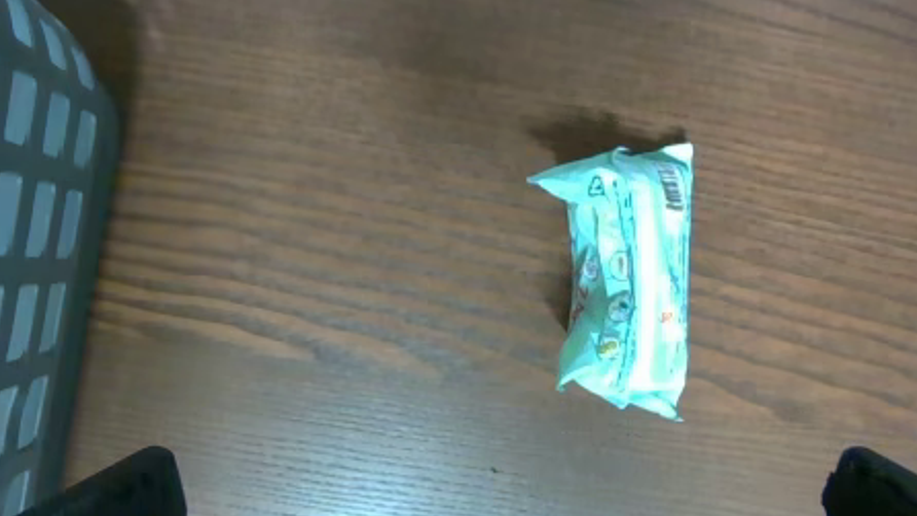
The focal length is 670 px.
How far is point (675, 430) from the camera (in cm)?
32.0
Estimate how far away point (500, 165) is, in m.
0.32
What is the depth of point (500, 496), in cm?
31.4
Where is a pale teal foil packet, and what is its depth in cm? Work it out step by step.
Location: (624, 190)
Endpoints: (610, 153), (610, 401)
Apparent span = 401 − 153 = 248 px
Real span ≈ 10.6 cm
Depth = focal length × real span / apparent span = 670 × 10.6 / 248 = 28.6 cm
